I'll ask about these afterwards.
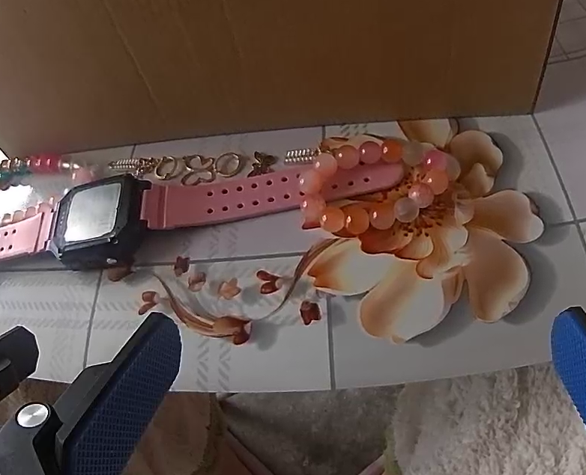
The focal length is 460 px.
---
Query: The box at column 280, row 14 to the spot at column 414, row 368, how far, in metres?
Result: 0.136
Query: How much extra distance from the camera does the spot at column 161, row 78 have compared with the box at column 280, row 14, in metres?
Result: 0.031
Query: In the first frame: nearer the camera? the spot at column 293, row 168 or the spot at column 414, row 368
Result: spot at column 414, row 368
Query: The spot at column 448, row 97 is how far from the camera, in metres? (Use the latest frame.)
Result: 0.187
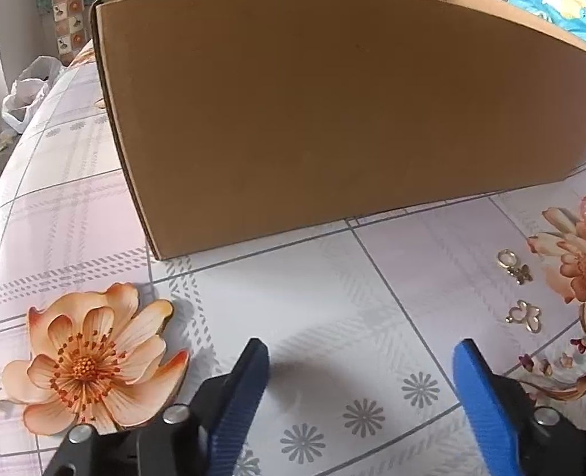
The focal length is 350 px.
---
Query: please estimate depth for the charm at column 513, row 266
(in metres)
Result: 0.161
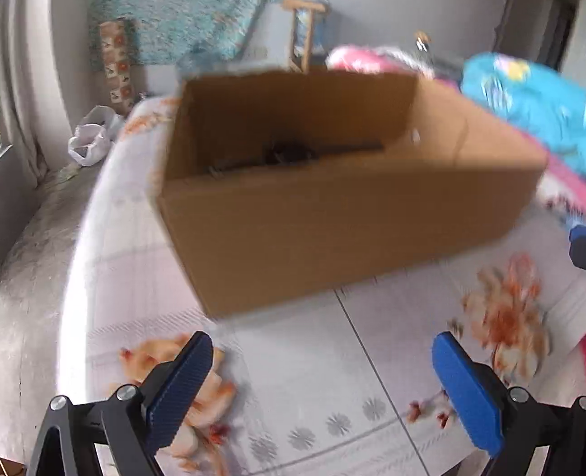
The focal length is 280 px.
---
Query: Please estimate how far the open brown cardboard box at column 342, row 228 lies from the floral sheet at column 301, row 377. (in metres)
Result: 0.098
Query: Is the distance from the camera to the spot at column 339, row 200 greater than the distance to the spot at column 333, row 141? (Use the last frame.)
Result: no
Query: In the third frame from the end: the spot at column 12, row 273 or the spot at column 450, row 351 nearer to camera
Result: spot at column 450, row 351
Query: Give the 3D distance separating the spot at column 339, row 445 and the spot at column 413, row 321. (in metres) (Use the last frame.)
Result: 0.107
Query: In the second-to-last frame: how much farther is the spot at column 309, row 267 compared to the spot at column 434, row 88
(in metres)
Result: 0.032
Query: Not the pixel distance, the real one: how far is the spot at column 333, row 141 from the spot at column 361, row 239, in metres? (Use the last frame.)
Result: 0.230
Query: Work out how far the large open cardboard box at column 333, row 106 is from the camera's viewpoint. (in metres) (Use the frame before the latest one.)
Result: 0.124
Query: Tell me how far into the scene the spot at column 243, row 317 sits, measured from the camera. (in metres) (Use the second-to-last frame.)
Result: 0.140
